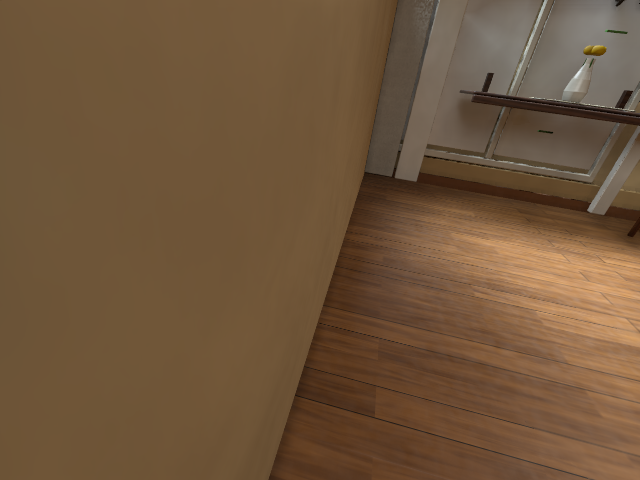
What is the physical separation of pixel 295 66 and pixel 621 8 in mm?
4125

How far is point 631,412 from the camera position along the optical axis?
1218 mm

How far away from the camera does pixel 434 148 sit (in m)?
3.668

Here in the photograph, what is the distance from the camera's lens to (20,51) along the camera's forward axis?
0.301ft

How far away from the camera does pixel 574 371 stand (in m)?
1.372

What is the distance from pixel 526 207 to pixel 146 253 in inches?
162.95

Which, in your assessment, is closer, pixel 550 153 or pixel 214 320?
pixel 214 320

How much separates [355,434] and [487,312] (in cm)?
108.6

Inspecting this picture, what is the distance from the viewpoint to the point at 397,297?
169.2 centimetres

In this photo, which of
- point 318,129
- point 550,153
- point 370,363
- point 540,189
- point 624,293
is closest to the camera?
point 318,129

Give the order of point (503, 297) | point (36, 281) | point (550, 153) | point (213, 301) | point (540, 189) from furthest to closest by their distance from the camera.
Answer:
point (540, 189), point (550, 153), point (503, 297), point (213, 301), point (36, 281)

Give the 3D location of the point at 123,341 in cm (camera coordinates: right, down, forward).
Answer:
(-10.7, 5.6, 16.2)

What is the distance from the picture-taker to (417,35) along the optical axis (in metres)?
2.996

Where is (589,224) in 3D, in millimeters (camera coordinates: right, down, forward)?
(2898, -167, 3193)

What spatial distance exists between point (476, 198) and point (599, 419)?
2738mm

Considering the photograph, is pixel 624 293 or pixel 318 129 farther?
pixel 624 293

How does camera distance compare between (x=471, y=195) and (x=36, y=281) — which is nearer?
(x=36, y=281)

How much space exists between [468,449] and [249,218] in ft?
3.853

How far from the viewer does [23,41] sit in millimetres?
92

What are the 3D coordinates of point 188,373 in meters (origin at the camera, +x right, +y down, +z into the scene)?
(-0.108, 0.110, 0.244)

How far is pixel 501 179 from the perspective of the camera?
363.1cm

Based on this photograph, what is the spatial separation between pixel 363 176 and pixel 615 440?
10.214 feet

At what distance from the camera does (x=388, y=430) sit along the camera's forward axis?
103.6cm
